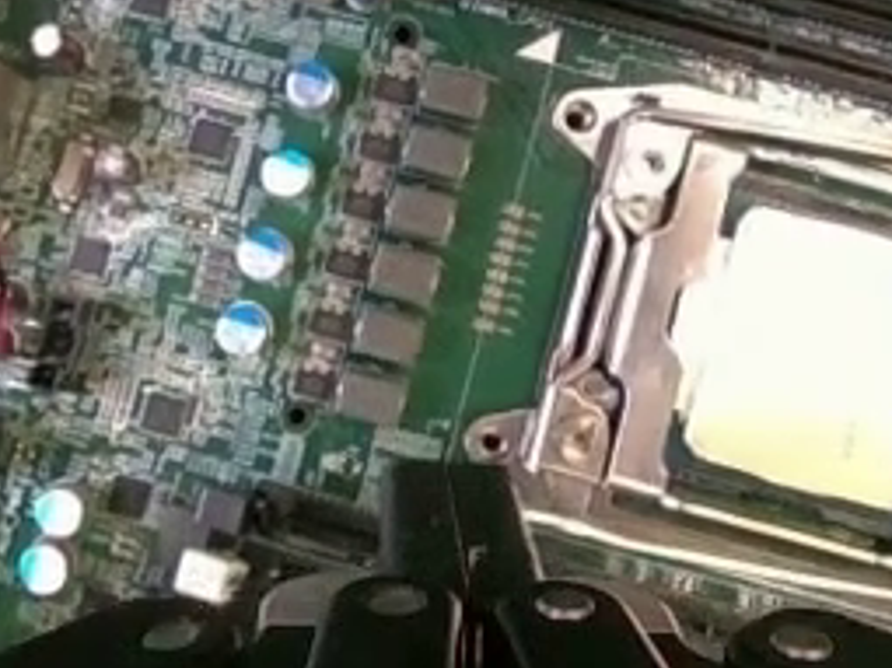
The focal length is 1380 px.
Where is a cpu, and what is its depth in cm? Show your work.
Pixel: (827, 358)
Endpoints: (789, 486), (858, 230)
Apparent span = √((858 - 789)² + (486 - 230)²) = 265 px
True span ≈ 4.3 cm
Distance from the camera = focal length · true span / apparent span = 1380 · 4.3 / 265 = 22.4 cm
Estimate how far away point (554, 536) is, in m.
0.223
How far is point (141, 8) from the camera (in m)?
0.234
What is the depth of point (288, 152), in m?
0.225
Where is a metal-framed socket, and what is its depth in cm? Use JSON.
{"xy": [613, 337], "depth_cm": 22.3}
